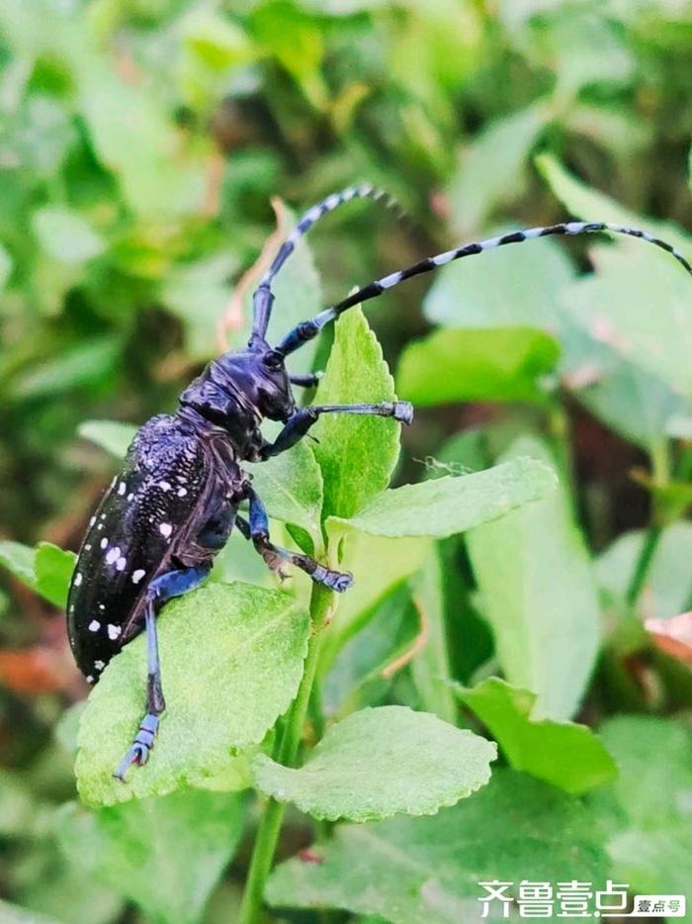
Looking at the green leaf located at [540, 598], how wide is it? 1.2 centimetres
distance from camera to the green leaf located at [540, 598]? 14.7 centimetres
